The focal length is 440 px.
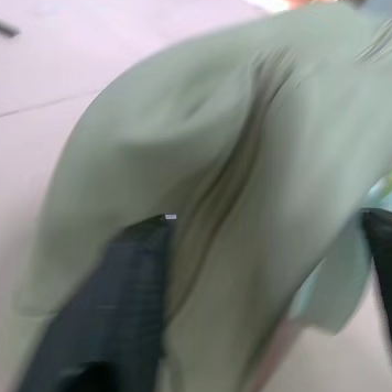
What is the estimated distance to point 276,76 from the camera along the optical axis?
0.11m

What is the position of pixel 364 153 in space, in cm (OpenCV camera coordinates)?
(3.9, -1.0, 9.7)

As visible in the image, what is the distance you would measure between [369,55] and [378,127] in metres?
0.03

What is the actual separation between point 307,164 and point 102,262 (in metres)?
0.05

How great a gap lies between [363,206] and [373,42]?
58mm

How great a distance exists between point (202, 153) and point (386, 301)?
0.172ft

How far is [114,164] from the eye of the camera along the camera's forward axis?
0.11m

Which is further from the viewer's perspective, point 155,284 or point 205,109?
point 205,109

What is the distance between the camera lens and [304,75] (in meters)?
0.11

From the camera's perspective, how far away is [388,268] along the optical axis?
0.08m

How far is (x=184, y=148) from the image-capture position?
0.343ft

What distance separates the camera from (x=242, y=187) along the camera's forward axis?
0.351 feet

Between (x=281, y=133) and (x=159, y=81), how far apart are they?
0.03 meters

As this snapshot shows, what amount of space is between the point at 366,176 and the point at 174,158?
1.76 inches

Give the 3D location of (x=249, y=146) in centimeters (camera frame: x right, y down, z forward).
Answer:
(1.3, -1.2, 10.5)

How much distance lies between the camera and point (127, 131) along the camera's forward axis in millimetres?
107

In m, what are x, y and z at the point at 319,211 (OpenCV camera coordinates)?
(0.027, 0.003, 0.094)

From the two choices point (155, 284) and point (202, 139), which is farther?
point (202, 139)

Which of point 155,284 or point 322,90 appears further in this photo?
point 322,90

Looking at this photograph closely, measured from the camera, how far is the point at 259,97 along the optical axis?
0.10m

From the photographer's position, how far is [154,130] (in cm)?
10.5
